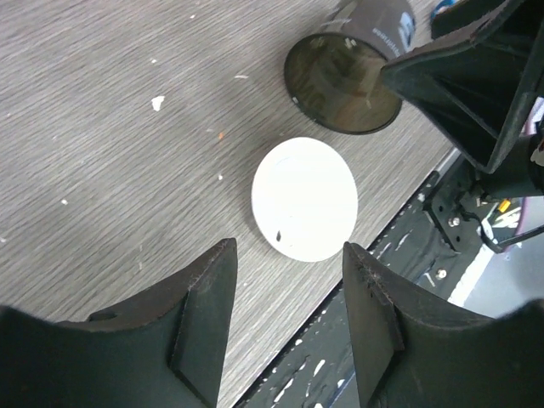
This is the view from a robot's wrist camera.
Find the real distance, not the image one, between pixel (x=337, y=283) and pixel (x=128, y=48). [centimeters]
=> 23 cm
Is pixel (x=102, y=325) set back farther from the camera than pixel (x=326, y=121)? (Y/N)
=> N
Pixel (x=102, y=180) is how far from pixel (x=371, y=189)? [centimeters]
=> 22 cm
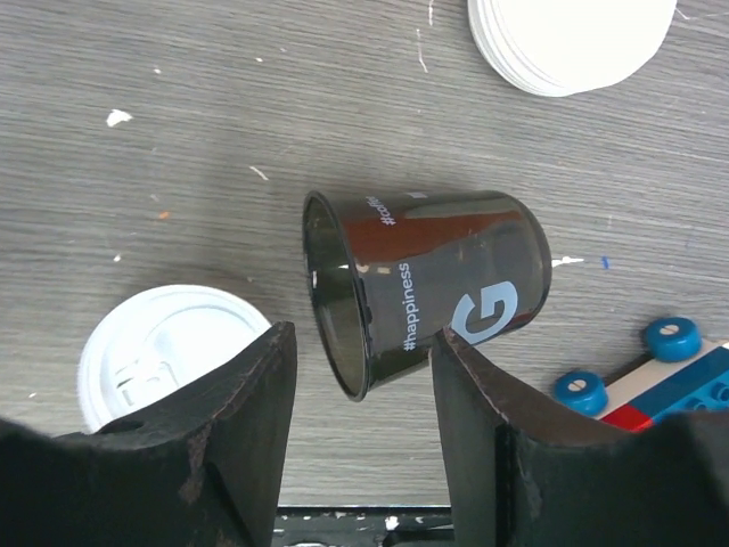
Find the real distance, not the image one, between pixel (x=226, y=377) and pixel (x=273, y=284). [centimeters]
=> 15 cm
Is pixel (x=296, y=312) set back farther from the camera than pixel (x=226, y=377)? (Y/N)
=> Y
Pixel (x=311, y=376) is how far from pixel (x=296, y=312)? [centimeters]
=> 4 cm
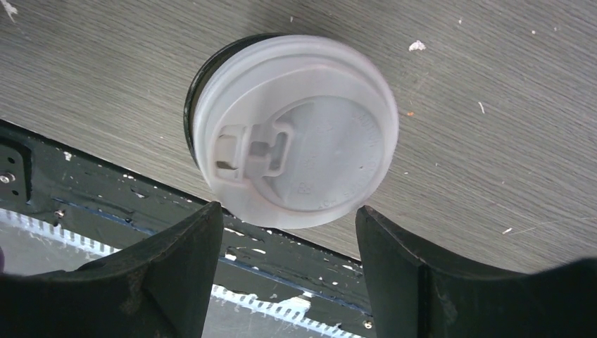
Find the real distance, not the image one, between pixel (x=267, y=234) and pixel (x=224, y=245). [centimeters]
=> 5 cm
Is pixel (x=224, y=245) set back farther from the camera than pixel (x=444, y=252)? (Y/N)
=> Y
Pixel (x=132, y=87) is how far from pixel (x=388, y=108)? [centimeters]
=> 20 cm
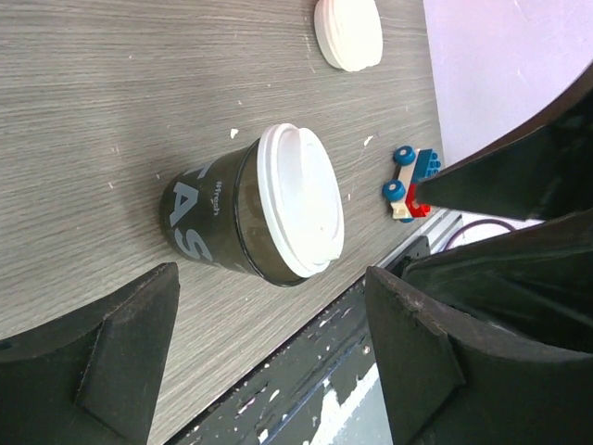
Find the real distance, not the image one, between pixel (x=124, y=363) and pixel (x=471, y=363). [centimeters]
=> 8 cm
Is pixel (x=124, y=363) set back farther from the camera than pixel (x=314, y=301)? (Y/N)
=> N
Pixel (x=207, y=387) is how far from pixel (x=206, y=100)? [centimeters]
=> 22 cm
